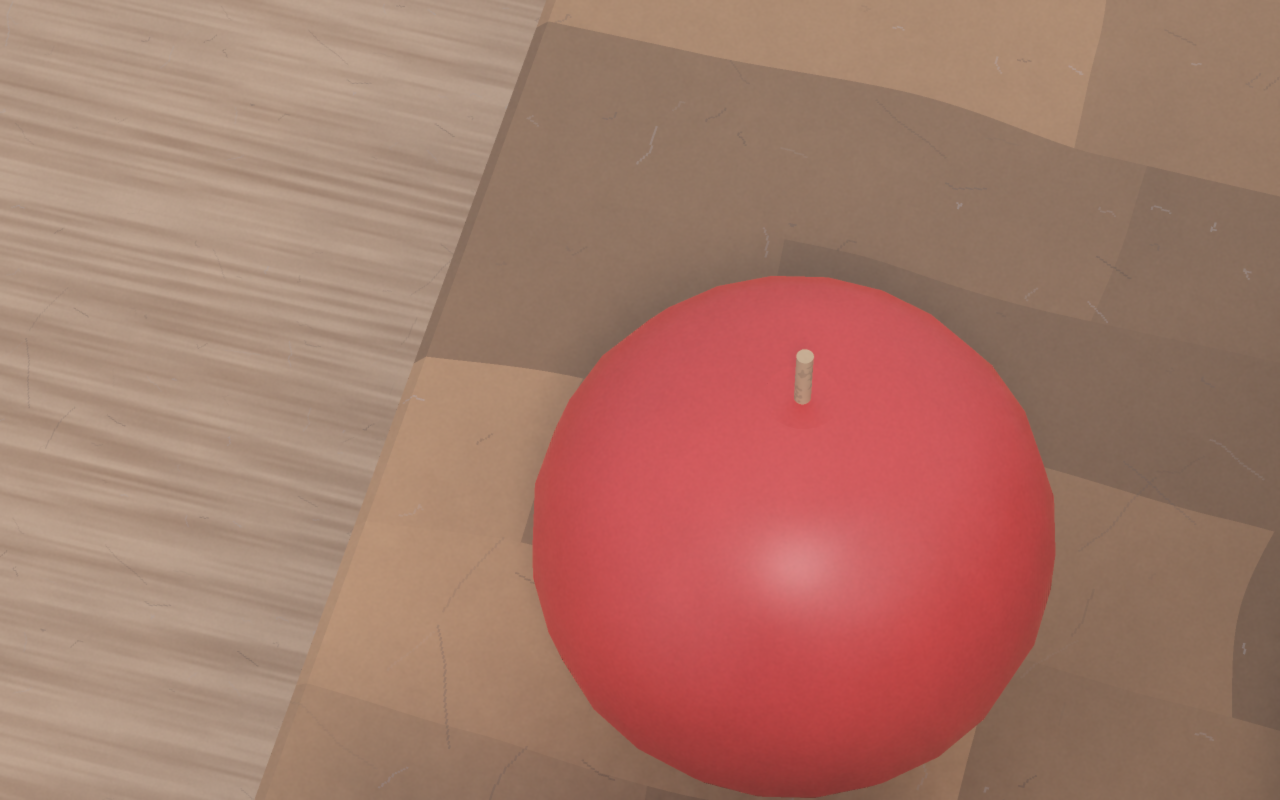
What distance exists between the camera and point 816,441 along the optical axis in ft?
2.734

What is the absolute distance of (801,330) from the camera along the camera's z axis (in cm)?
84.6

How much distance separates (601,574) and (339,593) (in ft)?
0.247

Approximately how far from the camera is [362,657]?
896 mm

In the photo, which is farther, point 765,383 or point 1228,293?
point 1228,293

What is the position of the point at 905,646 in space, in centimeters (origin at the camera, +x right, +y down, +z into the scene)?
(3.8, 3.6, 83.4)

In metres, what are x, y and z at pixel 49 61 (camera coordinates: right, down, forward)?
(-0.191, -0.109, 1.858)

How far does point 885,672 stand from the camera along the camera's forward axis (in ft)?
2.738

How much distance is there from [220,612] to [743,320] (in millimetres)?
902

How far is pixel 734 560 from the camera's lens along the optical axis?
0.829 m

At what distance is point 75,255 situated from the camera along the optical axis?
5.948 feet

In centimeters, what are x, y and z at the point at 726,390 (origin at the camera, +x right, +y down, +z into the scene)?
(1.3, -0.1, 83.9)

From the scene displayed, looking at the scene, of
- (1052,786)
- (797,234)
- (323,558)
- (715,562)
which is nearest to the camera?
(715,562)

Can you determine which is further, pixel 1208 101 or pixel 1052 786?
pixel 1208 101

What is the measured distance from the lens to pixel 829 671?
0.832 metres

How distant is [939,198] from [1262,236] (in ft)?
0.175

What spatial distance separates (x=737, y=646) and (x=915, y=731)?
1.28 inches

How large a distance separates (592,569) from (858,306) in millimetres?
56

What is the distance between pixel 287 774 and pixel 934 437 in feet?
0.391

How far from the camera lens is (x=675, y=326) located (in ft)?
2.798

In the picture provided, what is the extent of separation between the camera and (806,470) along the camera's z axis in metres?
0.831

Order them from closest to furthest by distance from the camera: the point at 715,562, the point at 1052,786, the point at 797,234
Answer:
the point at 715,562, the point at 1052,786, the point at 797,234
